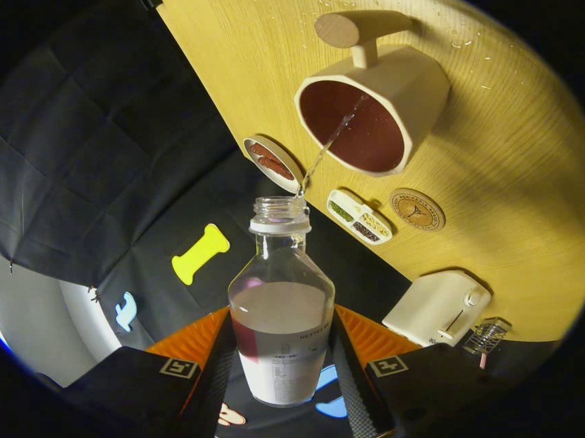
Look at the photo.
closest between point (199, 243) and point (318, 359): Point (318, 359).
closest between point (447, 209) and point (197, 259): Point (447, 209).
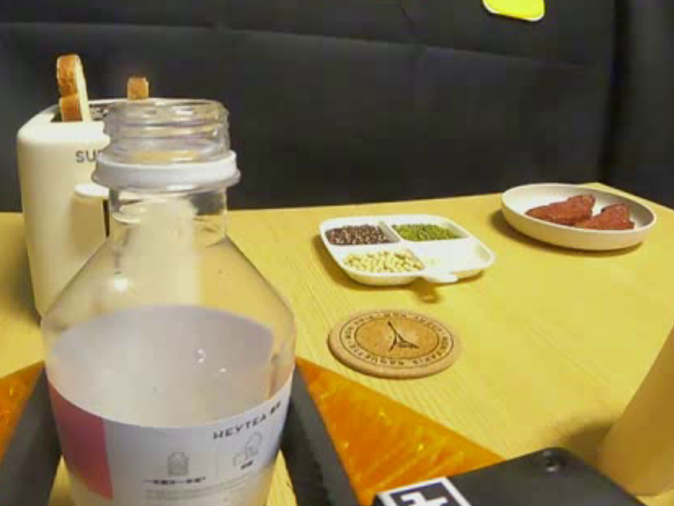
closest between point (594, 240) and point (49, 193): Point (49, 193).
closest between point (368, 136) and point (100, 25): Point (100, 25).
